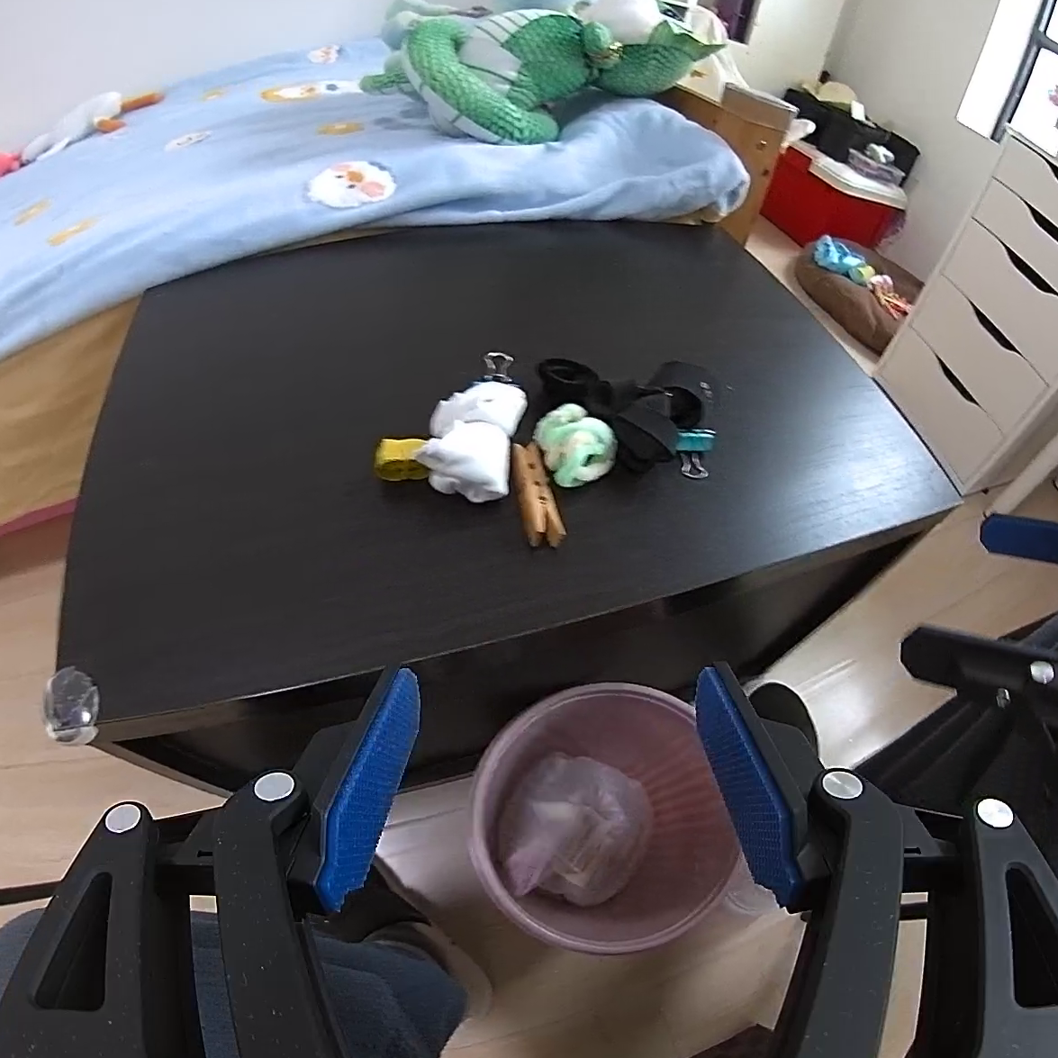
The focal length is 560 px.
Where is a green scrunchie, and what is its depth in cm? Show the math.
Location: (578, 444)
Endpoints: (558, 407), (594, 479)
Size in pixels = √((594 - 558)² + (479 - 407)²) = 80 px
True size ≈ 4.2 cm
Distance = focal length × true size / size in pixels = 560 × 4.2 / 80 = 29.4 cm
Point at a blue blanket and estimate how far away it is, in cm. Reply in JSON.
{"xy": [263, 155], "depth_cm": 48.8}
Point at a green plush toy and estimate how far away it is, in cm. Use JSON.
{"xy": [488, 77], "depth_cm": 43.5}
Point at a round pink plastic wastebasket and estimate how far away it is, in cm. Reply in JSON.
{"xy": [633, 727], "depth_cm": 46.8}
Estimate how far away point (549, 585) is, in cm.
25.8
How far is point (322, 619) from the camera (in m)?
0.233
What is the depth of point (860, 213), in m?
1.275
